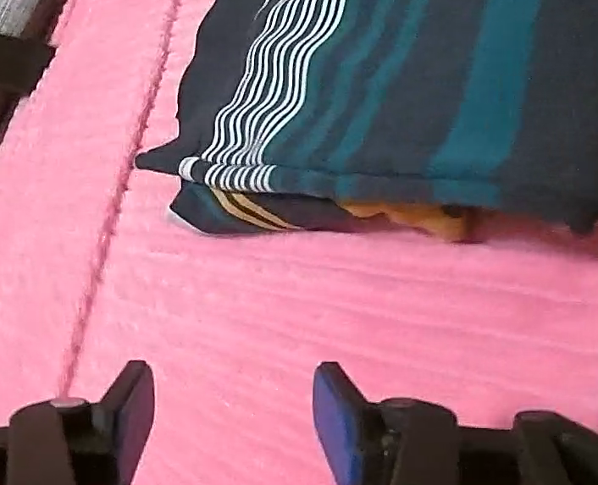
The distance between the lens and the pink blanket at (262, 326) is 30.4 cm.
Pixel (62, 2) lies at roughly 85.9 cm from the camera.
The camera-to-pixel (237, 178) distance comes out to 32.2 cm.
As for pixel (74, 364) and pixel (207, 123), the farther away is pixel (74, 364).
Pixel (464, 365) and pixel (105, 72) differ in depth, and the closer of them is pixel (464, 365).
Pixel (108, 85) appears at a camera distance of 59.7 cm.
